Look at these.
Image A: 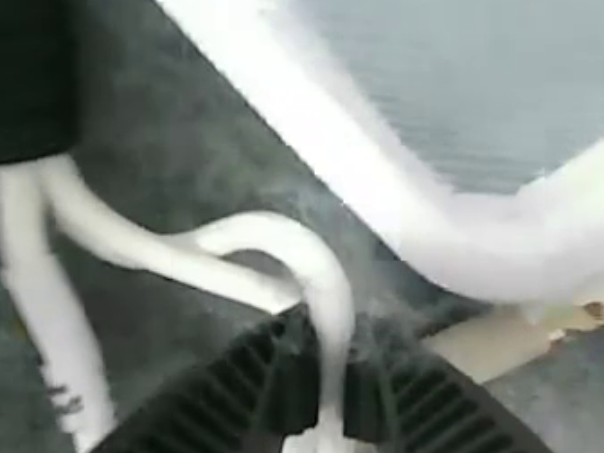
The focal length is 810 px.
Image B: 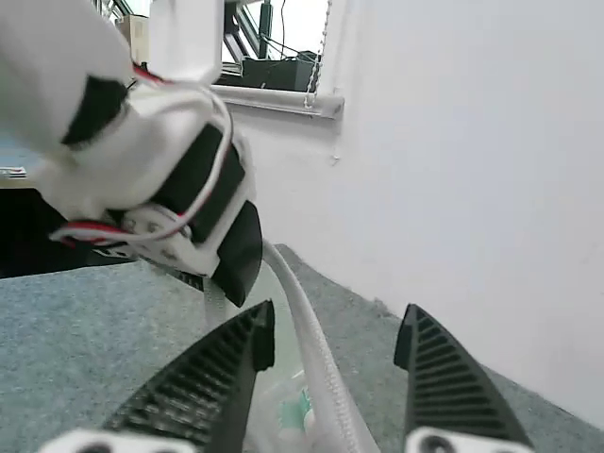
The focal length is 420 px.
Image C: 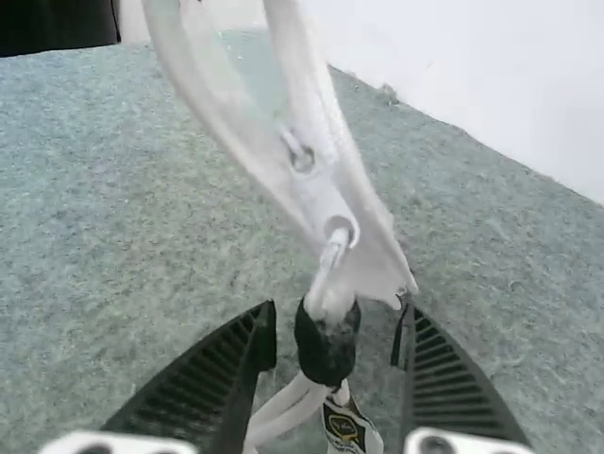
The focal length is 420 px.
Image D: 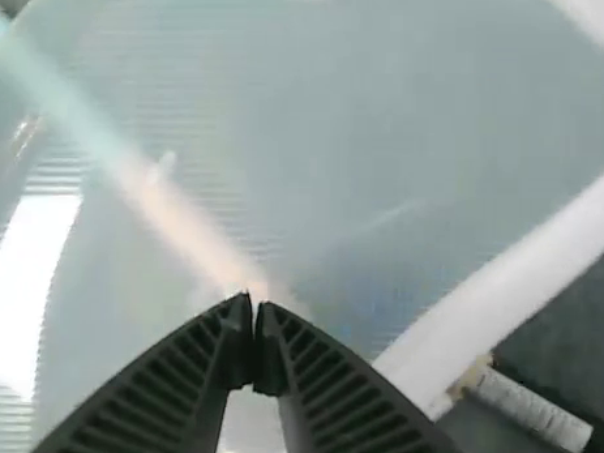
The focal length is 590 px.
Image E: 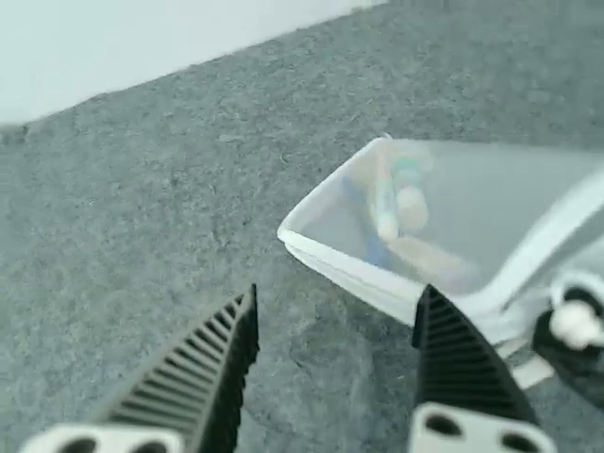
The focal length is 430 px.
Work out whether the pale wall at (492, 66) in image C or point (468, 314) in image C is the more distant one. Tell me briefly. The pale wall at (492, 66) in image C is further.
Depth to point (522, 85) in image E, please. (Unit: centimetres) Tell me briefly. Around 34.4 cm.
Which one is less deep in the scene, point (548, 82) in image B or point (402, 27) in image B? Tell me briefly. Point (548, 82) in image B is closest.
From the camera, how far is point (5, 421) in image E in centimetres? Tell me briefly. I'd estimate 29.7 cm.
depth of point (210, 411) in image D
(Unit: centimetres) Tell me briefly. Roughly 10.3 cm.
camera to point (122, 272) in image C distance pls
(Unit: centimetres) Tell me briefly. Close to 24.4 cm.
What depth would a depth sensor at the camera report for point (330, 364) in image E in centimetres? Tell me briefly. Maybe 27.3 cm.
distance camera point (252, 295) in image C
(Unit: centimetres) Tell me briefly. That's 24.2 cm.
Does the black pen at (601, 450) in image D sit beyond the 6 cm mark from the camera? yes
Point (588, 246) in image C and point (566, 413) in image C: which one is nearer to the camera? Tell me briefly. Point (566, 413) in image C is closer.
